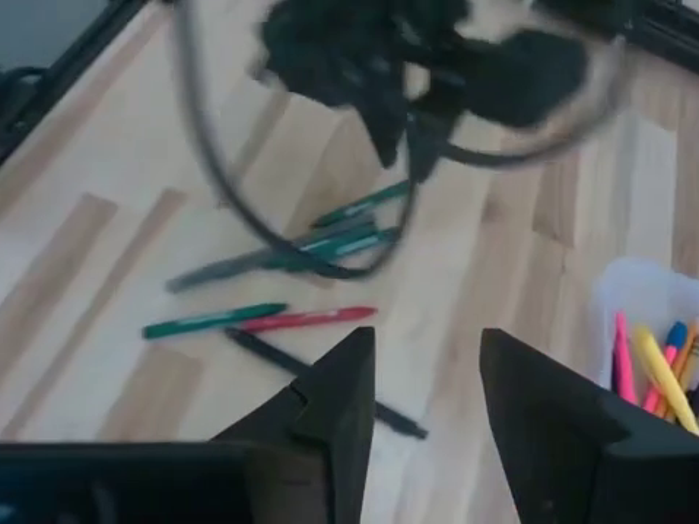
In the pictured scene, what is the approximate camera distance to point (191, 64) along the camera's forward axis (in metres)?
0.387

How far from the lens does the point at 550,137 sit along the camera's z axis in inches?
16.61

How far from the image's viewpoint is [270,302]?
319 millimetres

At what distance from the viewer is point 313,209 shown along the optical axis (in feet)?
1.155

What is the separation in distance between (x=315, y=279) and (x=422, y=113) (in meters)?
0.137

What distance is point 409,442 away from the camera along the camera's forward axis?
29.7 centimetres

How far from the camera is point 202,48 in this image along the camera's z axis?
1.294ft

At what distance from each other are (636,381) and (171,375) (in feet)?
1.060

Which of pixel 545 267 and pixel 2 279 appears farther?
pixel 545 267

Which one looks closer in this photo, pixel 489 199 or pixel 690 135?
pixel 489 199

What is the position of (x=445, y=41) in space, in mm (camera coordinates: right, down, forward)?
(49, -111, 234)

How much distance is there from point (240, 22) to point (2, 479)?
17.35 inches

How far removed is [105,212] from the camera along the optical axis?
1.072 ft

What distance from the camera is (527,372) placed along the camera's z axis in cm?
7.8

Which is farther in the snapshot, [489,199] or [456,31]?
[489,199]

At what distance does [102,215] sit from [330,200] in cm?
15.3

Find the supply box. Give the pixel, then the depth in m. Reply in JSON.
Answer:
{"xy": [690, 365], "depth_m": 0.338}

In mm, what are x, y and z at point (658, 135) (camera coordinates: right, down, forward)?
(310, -127, 449)
